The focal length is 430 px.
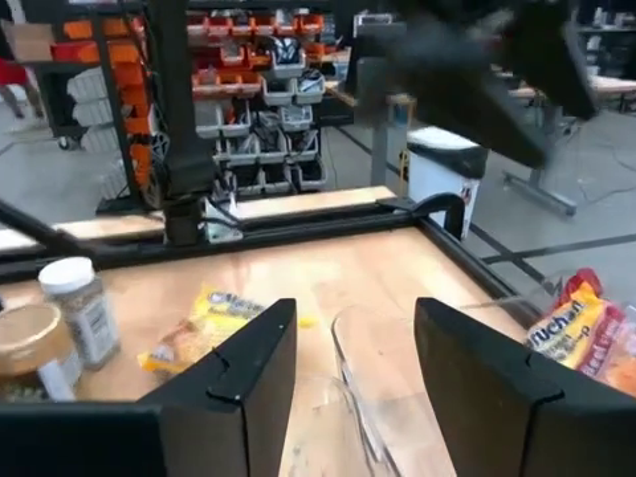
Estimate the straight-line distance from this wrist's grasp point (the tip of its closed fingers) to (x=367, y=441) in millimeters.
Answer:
293

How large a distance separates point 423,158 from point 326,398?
1.946m

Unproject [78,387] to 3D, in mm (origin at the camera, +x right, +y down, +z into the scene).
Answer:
(-231, 144, 408)

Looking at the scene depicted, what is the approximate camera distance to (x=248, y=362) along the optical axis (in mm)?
70

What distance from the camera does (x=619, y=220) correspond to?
102.04 inches

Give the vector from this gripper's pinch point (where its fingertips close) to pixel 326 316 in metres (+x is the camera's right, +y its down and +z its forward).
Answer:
(0.001, 0.073, 0.401)

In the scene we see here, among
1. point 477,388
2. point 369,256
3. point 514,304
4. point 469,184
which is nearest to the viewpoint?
point 477,388

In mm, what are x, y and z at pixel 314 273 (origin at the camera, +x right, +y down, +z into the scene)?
(-5, 49, 596)

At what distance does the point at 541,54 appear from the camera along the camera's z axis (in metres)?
0.263

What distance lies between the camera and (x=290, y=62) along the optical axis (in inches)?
81.71

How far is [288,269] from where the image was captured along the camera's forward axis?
0.608 metres

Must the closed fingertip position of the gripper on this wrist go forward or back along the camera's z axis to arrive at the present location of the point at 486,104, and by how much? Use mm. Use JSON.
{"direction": "forward", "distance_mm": 114}

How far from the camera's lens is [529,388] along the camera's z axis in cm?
6.1

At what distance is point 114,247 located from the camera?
0.633m

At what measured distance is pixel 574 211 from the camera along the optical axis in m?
2.695

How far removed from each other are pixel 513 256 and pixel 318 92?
1.313 metres

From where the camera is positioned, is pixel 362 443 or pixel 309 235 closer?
pixel 362 443

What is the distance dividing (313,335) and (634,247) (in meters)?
2.495

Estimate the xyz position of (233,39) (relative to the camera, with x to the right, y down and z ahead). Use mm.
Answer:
(-407, -962, 2064)

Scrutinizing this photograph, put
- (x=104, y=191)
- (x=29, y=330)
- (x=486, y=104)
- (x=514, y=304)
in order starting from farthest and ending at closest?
(x=104, y=191) → (x=514, y=304) → (x=29, y=330) → (x=486, y=104)

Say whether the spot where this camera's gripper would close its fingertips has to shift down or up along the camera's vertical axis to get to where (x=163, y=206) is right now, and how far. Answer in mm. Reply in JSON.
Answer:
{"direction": "up", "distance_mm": 65}

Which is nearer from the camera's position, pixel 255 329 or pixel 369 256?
pixel 255 329

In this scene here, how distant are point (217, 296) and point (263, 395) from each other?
1.388ft

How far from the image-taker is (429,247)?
0.654 m

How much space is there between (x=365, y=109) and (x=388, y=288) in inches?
14.71

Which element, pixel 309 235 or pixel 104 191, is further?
pixel 104 191

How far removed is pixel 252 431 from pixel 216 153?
231.6 centimetres
